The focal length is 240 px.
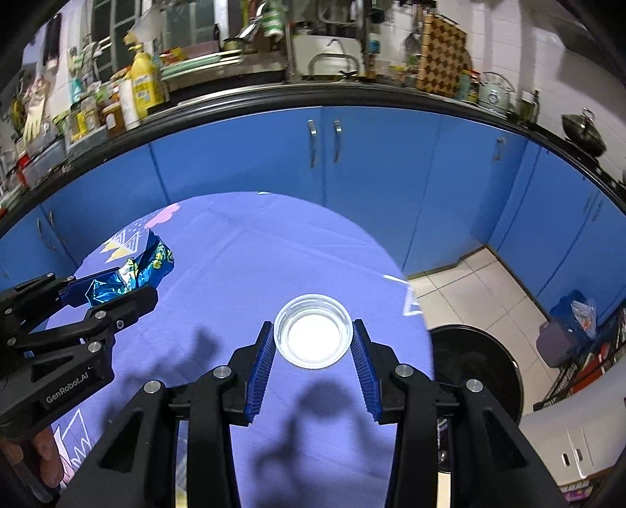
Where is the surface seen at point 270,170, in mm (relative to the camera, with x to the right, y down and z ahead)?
(-93, -212, 498)

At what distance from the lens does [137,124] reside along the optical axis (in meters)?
0.342

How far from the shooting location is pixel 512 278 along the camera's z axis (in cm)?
103.0

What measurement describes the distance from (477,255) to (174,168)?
146.5 centimetres

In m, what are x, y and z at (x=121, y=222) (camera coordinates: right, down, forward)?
(-0.452, -0.102, 0.431)

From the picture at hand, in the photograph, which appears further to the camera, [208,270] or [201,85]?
[201,85]

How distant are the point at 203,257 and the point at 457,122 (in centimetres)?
77.0

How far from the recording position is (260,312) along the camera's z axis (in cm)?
25.3

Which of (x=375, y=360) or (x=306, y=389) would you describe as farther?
(x=306, y=389)

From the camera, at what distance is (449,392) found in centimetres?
6.6

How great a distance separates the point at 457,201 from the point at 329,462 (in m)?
0.940

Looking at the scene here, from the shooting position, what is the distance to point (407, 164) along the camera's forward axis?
0.609m

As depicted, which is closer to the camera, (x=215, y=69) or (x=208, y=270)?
(x=208, y=270)

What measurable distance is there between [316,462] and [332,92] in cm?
60.3

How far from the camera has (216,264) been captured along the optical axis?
0.305m

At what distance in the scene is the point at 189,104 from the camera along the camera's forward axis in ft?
1.262

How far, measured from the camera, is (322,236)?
1.118 feet

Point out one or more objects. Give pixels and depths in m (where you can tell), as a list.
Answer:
- white plastic lid (312, 336): 0.122 m
- dark round bin (481, 375)
